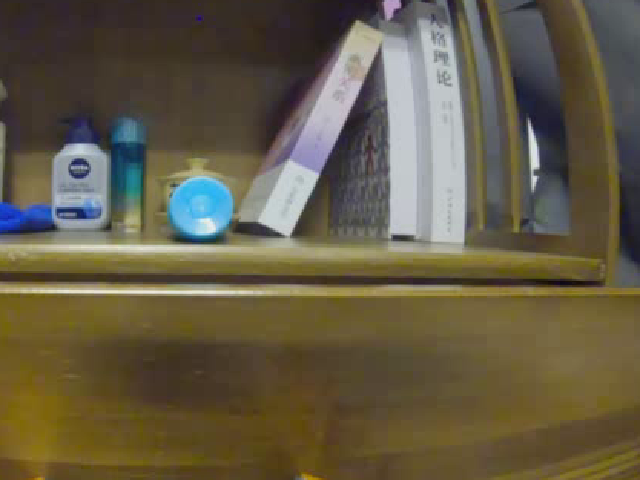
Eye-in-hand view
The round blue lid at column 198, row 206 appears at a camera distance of 8.9 inches.
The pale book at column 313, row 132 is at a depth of 15.8 inches.
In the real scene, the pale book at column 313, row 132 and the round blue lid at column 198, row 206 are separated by 8.0 inches, point to point.
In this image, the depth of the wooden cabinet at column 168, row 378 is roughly 5.2 inches.
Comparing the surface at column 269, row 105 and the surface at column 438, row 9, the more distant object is the surface at column 269, row 105.
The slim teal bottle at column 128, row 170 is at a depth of 19.4 inches.
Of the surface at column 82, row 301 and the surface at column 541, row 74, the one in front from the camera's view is the surface at column 82, row 301.
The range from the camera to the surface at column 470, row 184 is 17.0 inches.
